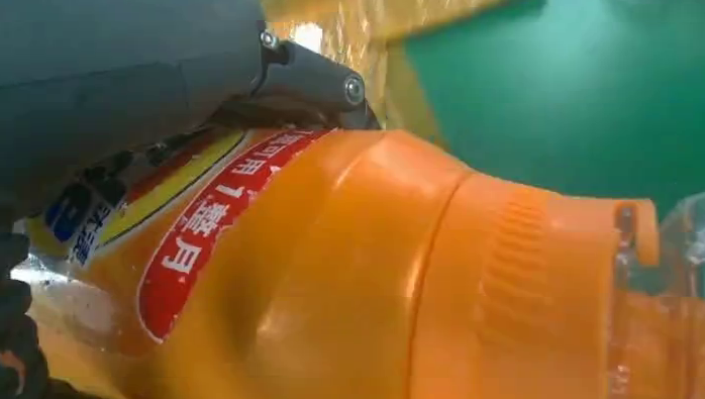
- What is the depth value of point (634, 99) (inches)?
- 7.0 in
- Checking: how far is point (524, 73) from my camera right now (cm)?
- 21.9 cm
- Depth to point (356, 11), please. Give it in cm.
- 33.7 cm
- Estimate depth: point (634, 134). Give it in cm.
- 16.5 cm
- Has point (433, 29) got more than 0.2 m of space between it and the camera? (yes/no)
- yes
